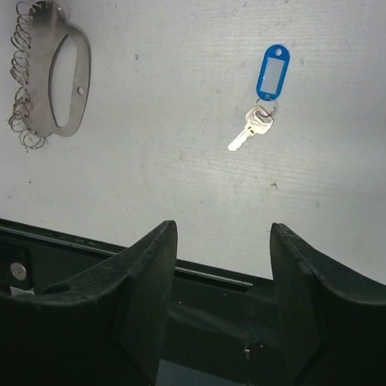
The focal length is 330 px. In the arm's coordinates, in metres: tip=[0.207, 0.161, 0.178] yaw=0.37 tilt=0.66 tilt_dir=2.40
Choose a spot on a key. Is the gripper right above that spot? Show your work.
Key: pixel (251, 130)
Going straight down, the gripper lands at: (286, 154)
Gap right in the picture ≈ -0.033 m
Gap up in the picture ≈ 0.022 m
Picture right, in the arm's axes = (cos(yaw), sin(yaw)) = (cos(0.37), sin(0.37)) = (0.932, 0.362)
Picture up, in the arm's axes = (-sin(yaw), cos(yaw)) = (-0.362, 0.932)
Move = gap right · picture right + gap up · picture up = -0.033 · (0.932, 0.362) + 0.022 · (-0.362, 0.932) = (-0.039, 0.009) m
Goal = tip + move = (0.207, 0.161) + (-0.039, 0.009) = (0.168, 0.170) m
Distance to move = √((-0.039)² + 0.009²) = 0.040 m
Lined up (within 0.02 m)? 0.040 ≥ 0.02, so no
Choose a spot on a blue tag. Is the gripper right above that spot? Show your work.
Blue tag: pixel (272, 72)
Going straight down, the gripper lands at: (286, 154)
Gap right in the picture ≈ -0.015 m
Gap up in the picture ≈ 0.074 m
Picture right, in the arm's axes = (cos(yaw), sin(yaw)) = (cos(0.37), sin(0.37)) = (0.932, 0.362)
Picture up, in the arm's axes = (-sin(yaw), cos(yaw)) = (-0.362, 0.932)
Move = gap right · picture right + gap up · picture up = -0.015 · (0.932, 0.362) + 0.074 · (-0.362, 0.932) = (-0.041, 0.064) m
Goal = tip + move = (0.207, 0.161) + (-0.041, 0.064) = (0.166, 0.225) m
Distance to move = √((-0.041)² + 0.064²) = 0.076 m
Lined up (within 0.02 m)? 0.076 ≥ 0.02, so no
